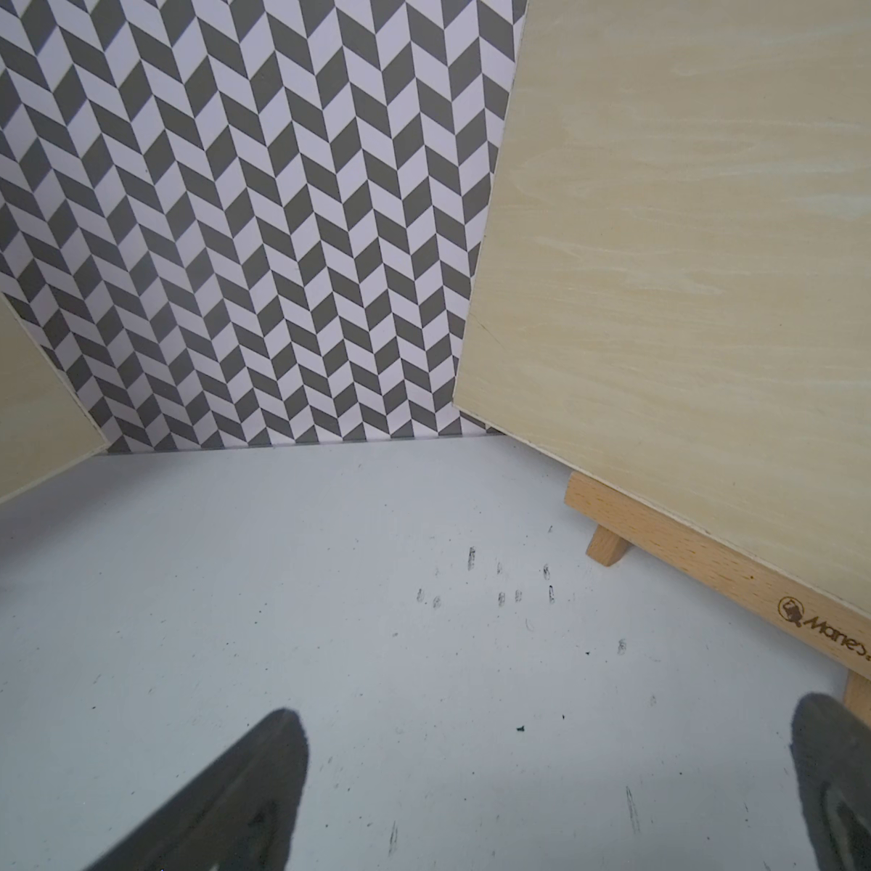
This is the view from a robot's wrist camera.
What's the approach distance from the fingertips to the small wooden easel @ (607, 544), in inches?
Something like 7.5 in.
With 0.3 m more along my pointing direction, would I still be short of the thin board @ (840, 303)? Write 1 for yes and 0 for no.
0
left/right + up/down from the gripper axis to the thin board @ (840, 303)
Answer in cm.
It's 13.7 cm right and 4.7 cm up in the gripper's frame.
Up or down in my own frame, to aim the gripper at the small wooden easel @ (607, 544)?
Shift down.
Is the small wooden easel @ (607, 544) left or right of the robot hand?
The answer is right.
